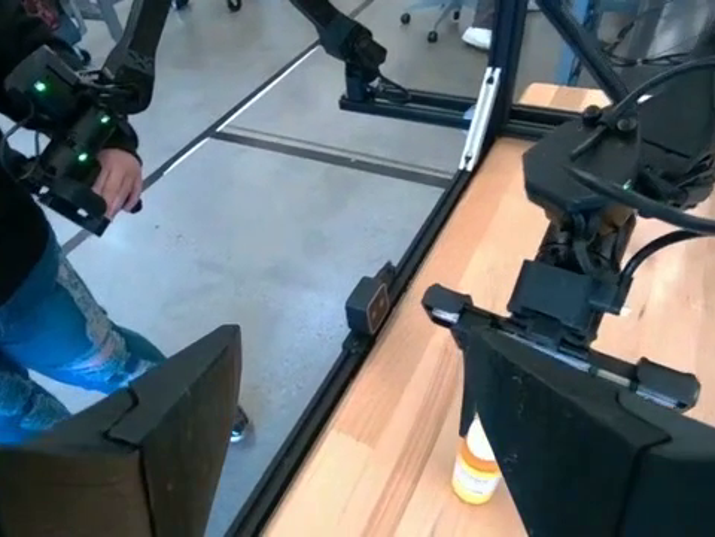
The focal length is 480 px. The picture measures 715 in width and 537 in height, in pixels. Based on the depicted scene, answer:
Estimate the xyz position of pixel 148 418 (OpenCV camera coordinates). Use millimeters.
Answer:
(-28, 20, 63)

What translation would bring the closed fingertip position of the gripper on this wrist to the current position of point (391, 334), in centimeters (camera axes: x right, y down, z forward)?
(3.5, 5.5, 42.8)

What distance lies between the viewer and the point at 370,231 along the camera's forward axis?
1.92 meters

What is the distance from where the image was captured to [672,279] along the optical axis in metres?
0.56

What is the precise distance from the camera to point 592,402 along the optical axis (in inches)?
2.89

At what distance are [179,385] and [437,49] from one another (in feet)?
10.55

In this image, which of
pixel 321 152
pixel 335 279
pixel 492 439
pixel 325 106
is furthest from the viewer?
pixel 325 106

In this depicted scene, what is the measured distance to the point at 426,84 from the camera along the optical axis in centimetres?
267.4

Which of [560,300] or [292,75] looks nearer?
[560,300]

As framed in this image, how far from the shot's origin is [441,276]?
0.59m

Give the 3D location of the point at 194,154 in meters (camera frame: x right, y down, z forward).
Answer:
(-0.849, -0.593, 2.444)

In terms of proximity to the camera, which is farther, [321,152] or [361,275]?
[321,152]

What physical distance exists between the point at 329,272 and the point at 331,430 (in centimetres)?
132.8

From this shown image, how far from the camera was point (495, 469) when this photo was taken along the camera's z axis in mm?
370

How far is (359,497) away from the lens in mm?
419

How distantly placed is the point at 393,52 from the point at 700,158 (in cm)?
293.6

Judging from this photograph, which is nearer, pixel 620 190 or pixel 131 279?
pixel 620 190

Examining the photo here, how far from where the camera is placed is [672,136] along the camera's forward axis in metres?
0.34

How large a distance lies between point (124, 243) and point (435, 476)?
1.92m

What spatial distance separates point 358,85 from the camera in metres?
0.86

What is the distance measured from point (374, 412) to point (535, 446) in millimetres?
407

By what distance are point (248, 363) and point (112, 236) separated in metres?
0.98

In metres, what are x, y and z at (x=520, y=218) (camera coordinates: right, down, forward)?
(0.212, -0.066, 0.654)

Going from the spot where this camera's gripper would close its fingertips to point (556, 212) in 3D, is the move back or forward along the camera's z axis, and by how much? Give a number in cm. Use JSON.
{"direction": "forward", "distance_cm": 20.4}

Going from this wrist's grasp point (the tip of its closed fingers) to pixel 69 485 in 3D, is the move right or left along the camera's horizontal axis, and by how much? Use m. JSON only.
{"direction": "left", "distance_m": 0.027}

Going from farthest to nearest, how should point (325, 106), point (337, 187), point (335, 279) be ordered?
point (325, 106) > point (337, 187) > point (335, 279)

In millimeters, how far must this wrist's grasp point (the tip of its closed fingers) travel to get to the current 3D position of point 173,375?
45
